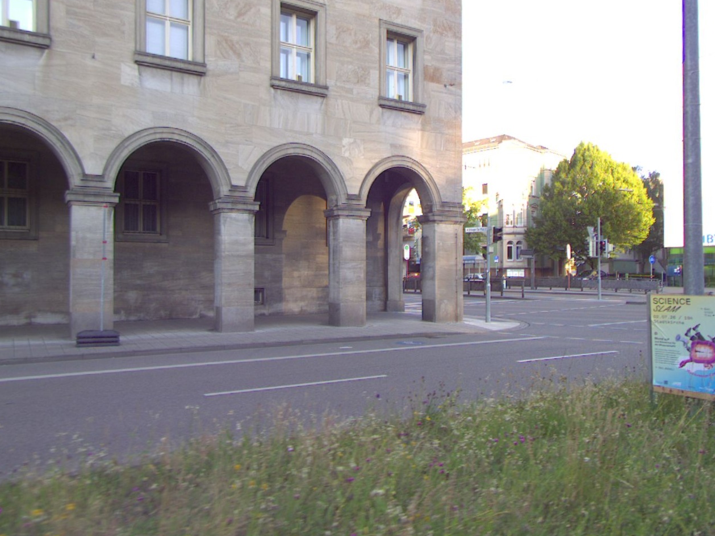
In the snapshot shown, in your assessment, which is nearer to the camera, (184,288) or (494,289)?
(184,288)

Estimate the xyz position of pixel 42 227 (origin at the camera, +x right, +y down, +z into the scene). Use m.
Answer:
(-8.84, -1.07, 15.20)

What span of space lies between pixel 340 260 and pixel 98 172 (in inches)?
274

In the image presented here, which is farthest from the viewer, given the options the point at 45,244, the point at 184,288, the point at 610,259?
the point at 610,259

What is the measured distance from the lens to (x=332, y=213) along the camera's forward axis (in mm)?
16616

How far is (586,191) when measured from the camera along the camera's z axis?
59.1 m

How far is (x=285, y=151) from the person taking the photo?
15581mm

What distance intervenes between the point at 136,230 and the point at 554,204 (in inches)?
2071

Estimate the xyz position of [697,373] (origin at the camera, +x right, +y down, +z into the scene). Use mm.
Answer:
(3076, 924, 5270)

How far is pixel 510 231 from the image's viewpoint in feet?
220

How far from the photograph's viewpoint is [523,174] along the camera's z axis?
69.3m

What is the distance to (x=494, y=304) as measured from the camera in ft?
88.5

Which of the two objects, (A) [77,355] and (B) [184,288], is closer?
(A) [77,355]

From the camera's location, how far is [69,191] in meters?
12.4

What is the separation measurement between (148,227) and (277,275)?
4.51m

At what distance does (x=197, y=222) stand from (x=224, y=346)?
6.32 m

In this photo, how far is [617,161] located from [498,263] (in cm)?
1652

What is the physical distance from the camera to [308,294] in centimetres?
1977

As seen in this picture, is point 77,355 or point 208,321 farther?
point 208,321

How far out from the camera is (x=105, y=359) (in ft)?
34.2

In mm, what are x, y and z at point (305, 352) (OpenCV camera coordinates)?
(-1067, 1643, 11363)

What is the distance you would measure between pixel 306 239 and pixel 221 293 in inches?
227

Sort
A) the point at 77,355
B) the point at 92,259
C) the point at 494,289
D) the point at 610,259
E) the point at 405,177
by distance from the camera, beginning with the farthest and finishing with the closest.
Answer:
the point at 610,259 → the point at 494,289 → the point at 405,177 → the point at 92,259 → the point at 77,355
